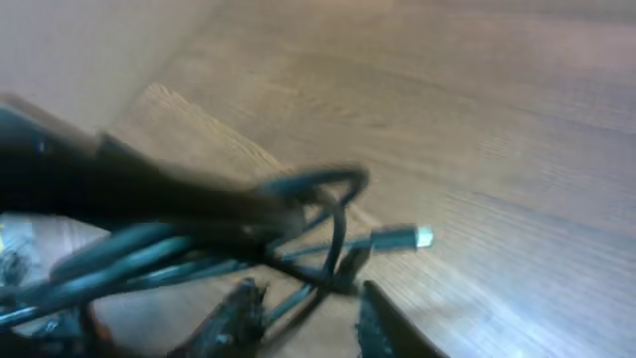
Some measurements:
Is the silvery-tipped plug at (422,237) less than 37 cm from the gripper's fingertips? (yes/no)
Yes.
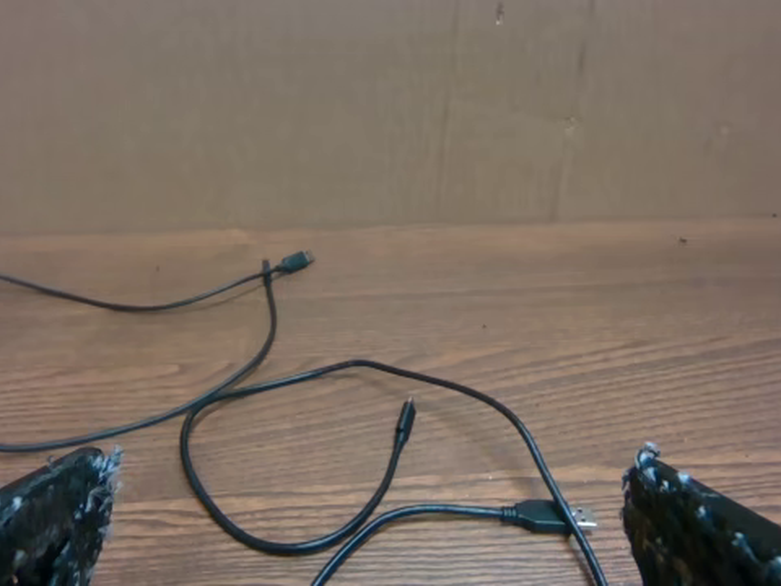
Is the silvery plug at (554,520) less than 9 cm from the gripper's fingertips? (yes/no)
No.
